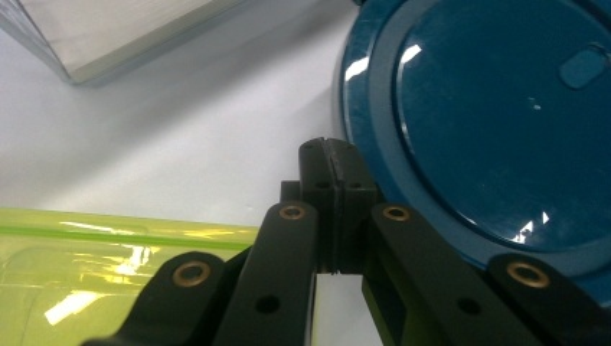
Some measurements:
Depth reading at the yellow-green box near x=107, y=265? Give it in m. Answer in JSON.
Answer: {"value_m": 0.148}
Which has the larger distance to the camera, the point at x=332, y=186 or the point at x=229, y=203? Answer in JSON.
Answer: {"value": "point at x=229, y=203"}
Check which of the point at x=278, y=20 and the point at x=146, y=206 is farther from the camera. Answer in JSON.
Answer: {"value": "point at x=278, y=20"}
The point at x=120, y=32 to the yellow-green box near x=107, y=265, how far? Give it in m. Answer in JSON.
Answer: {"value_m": 0.118}
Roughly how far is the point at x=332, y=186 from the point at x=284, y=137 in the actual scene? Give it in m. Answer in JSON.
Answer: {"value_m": 0.094}
